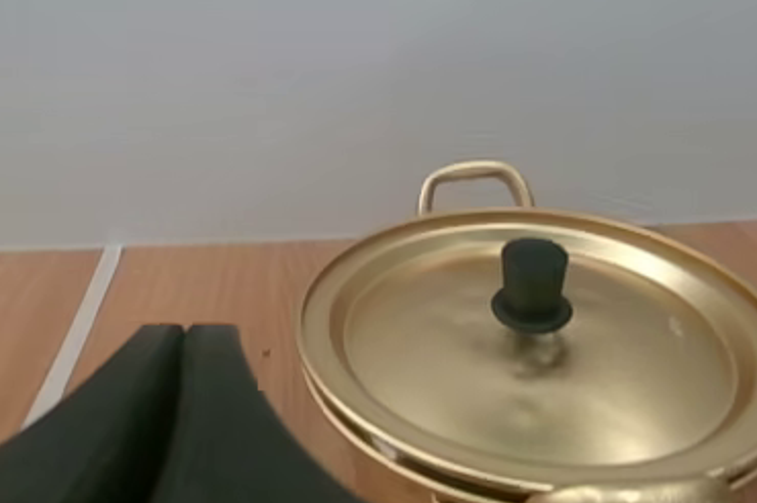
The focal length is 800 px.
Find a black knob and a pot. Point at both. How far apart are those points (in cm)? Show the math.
Black knob: pixel (532, 305), depth ~ 27.7 cm
Pot: pixel (582, 387), depth ~ 25.2 cm
Difference across the image ~ 2.3 cm
Depth difference = 27.7 - 25.2 = 2.5 cm
Total distance = sqrt(difference across the image**2 + depth difference**2) = sqrt(2.3**2 + 2.5**2) = 3.4 cm
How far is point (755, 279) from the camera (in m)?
0.43
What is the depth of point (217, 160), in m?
0.49
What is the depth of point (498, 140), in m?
0.48
